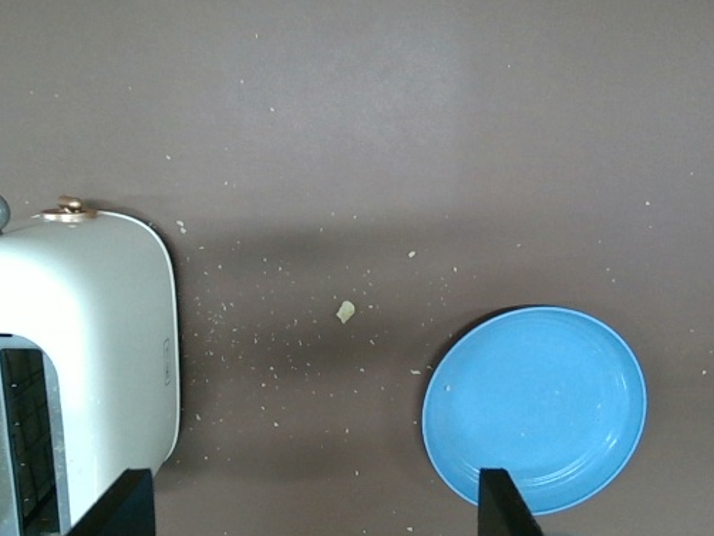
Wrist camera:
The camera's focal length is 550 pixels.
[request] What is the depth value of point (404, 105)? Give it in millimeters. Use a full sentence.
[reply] The range from the camera to point (404, 105) is 446 mm.
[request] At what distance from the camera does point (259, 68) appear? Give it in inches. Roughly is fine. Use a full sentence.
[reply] Point (259, 68) sits 17 in from the camera.
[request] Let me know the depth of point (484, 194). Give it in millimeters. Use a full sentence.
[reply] Measured from the camera, point (484, 194) is 462 mm away.
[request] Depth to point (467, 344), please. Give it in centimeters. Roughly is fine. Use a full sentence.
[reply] Seen from the camera, point (467, 344) lies at a depth of 48 cm.
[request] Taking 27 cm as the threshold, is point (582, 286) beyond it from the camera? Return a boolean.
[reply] true
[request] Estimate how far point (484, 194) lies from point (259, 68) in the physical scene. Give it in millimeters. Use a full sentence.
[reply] The real-world distance between point (259, 68) and point (484, 194) is approximately 209 mm.
